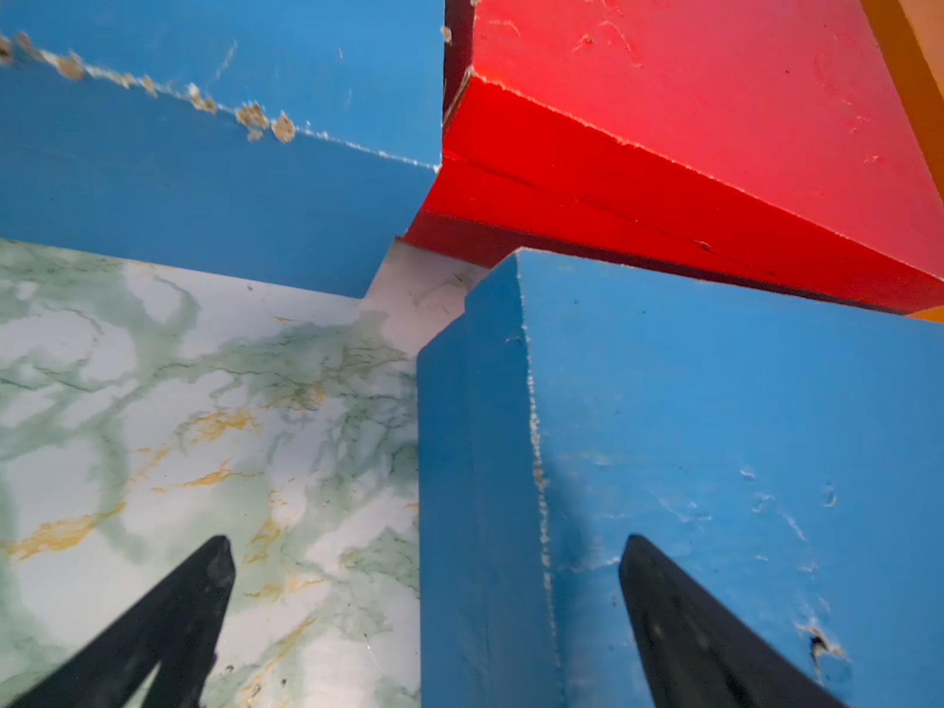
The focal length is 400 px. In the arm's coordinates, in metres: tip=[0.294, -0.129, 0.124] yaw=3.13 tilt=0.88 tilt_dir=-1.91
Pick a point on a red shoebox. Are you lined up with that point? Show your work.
Red shoebox: at (685, 136)
Going straight down, the gripper lands at: (336, 523)
Offset right in the image ≈ 0.123 m
Offset up in the image ≈ 0.153 m
Image right, in the arm's axes = (cos(yaw), sin(yaw)) = (cos(3.13), sin(3.13)) = (-1.000, 0.012)
Image up, in the arm's axes = (-sin(yaw), cos(yaw)) = (-0.012, -1.000)
Move = offset right · image right + offset up · image up = 0.123 · (-1.000, 0.012) + 0.153 · (-0.012, -1.000) = (-0.125, -0.152) m
New position = tip + move = (0.294, -0.129) + (-0.125, -0.152) = (0.169, -0.281) m
Length of the move = √((-0.125)² + (-0.152)²) = 0.197 m
Lined up (within 0.02 m)? 0.197 ≥ 0.02, so no
